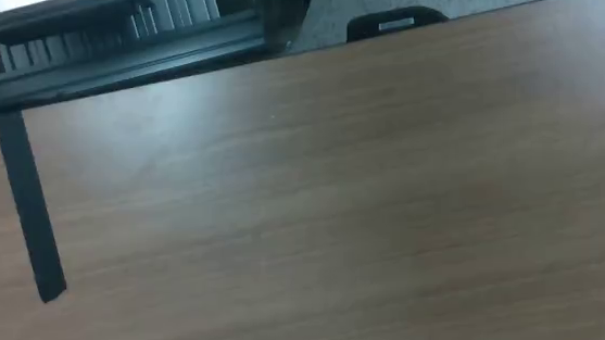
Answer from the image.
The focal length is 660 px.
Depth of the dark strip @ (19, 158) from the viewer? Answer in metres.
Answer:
0.541 metres
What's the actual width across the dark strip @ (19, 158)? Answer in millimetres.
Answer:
23 millimetres
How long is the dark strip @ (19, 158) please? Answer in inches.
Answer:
6.2 inches
